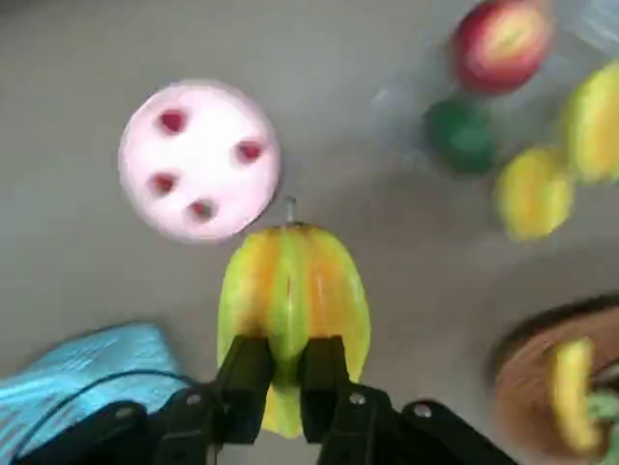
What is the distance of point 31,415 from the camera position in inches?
21.08

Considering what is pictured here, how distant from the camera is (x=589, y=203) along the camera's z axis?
502 mm

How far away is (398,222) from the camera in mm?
521

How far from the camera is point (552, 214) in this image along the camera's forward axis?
0.42m

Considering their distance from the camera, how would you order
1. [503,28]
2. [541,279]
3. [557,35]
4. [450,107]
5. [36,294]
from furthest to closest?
[36,294], [541,279], [557,35], [450,107], [503,28]

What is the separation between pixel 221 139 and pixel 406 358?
1.402ft

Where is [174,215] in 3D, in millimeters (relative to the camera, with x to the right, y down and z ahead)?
(-191, -29, 518)

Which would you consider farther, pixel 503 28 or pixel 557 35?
pixel 557 35

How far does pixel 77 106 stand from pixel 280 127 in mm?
270

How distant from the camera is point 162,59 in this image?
0.47 m

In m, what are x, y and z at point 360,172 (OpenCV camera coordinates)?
(0.064, -0.085, 0.503)

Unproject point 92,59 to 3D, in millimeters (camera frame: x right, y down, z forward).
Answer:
(-282, -226, 474)

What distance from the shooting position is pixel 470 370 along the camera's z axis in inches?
23.16

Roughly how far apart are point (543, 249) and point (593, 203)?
8.6cm

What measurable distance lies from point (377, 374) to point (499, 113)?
0.42 metres

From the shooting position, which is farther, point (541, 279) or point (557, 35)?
point (541, 279)

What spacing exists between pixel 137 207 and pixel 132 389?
245 millimetres

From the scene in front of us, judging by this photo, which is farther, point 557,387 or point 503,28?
point 557,387

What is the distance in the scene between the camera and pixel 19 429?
0.52 m

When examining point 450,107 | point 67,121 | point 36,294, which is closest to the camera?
point 450,107

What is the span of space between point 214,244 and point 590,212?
52.5 centimetres

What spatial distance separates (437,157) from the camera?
0.49 m

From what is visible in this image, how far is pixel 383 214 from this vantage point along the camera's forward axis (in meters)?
0.52
